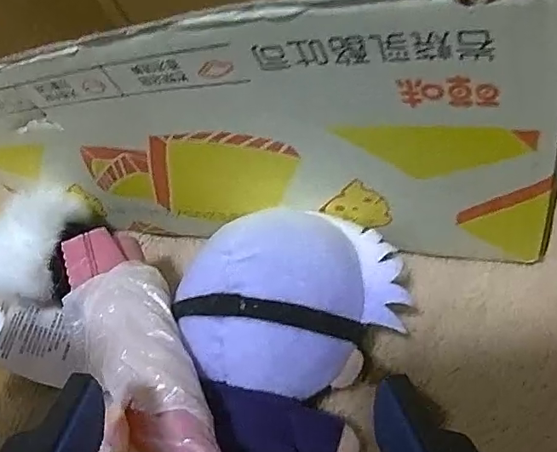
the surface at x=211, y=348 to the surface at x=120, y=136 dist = 3.0 in.
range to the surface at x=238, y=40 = 4.7 in.
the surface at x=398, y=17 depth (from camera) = 4.0 in.
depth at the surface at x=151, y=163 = 7.0 in.
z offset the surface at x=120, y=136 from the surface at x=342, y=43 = 2.2 in.
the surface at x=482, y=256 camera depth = 6.9 in.
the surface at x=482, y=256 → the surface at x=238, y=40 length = 4.4 in.
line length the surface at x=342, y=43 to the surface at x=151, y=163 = 3.6 in.
